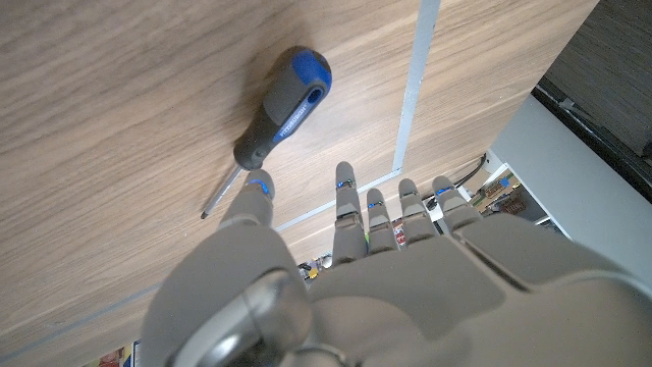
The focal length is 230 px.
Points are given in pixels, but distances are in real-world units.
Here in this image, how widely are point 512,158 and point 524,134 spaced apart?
0.186 metres

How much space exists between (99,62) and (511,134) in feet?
5.919

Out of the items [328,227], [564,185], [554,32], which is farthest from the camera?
[564,185]

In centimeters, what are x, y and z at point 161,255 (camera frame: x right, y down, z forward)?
(-23.4, 7.9, 31.9)

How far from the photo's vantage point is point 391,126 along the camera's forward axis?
28.3cm

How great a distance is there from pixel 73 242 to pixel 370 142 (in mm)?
343

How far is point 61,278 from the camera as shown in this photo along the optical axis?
277 millimetres

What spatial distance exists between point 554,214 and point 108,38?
67.49 inches

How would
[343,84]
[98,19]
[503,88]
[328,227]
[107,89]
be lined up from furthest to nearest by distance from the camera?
1. [328,227]
2. [503,88]
3. [343,84]
4. [107,89]
5. [98,19]

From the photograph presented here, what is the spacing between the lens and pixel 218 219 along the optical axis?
303 mm

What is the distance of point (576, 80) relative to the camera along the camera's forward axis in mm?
1248

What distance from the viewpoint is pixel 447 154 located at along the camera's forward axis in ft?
1.350

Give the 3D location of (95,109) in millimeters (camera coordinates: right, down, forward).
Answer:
(-152, -51, 148)

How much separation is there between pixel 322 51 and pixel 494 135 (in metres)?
0.401

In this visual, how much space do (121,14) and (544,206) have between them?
5.547 feet

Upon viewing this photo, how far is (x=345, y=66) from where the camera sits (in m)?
0.191

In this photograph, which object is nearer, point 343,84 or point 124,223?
point 343,84

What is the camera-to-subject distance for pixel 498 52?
24.7 cm

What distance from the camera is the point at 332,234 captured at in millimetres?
529

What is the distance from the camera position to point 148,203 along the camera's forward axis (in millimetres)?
232

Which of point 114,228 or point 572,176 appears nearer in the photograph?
point 114,228

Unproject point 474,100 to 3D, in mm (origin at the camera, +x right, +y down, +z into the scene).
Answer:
(198, -117, 304)

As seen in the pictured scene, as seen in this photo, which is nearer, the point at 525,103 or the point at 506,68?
the point at 506,68
